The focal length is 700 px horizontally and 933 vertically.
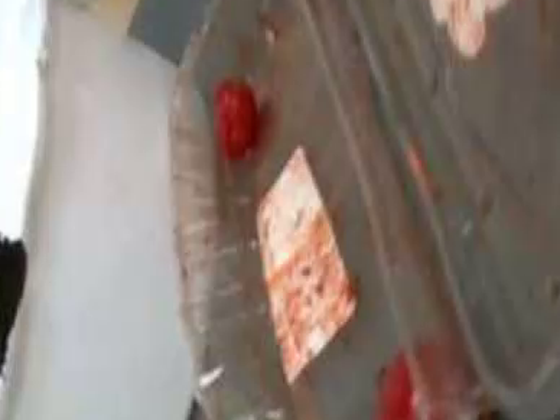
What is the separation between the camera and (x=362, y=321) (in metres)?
0.209

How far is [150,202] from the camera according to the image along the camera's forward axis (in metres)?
0.305

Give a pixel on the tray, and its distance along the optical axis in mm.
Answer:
(374, 221), 203 mm

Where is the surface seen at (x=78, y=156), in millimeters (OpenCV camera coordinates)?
(-82, -16, 285)

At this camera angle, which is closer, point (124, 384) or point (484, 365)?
point (484, 365)

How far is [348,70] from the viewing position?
225mm

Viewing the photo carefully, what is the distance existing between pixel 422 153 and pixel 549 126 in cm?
4.1

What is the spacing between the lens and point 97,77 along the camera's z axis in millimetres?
308

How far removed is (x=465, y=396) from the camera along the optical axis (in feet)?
0.538

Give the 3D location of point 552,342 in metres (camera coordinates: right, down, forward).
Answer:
(0.058, 0.021, 0.148)

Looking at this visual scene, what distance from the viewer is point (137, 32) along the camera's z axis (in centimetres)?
50.9

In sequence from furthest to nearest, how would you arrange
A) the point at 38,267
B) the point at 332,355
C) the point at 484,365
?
the point at 38,267
the point at 332,355
the point at 484,365

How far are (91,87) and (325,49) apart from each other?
0.116 metres

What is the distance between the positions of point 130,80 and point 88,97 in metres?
0.029

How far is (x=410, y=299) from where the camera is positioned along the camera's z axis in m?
0.180

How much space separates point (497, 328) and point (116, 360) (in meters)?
0.180

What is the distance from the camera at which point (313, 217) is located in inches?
9.25
